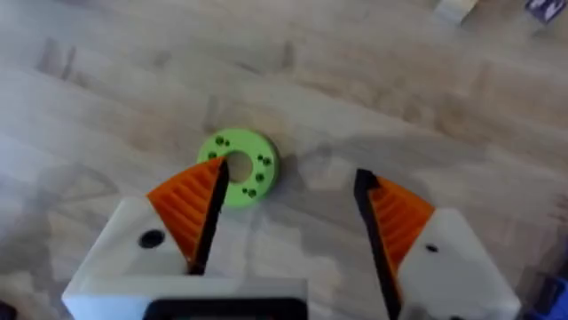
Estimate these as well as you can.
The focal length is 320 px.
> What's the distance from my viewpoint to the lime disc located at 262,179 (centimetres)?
Its depth is about 35.4 centimetres.
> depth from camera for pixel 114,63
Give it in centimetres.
The depth is 38.8 centimetres.
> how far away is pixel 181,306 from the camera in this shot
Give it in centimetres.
10.8 centimetres from the camera.
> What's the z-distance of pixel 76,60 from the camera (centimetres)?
About 39.4 centimetres.
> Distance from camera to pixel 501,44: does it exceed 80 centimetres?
no
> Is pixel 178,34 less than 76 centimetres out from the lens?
yes
